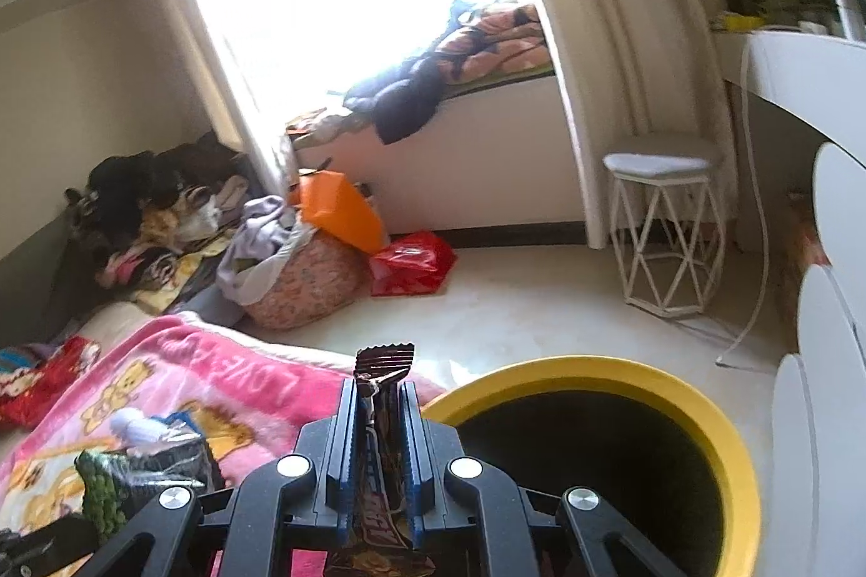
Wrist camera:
the red bag at pixel [413, 262] - width - 35 centimeters
range to the patterned basket at pixel [306, 278] - 151 centimeters
the orange bag at pixel [340, 210] end-to-end length - 42 centimeters
viewer distance to the red bag at pixel [413, 262] - 148 centimeters
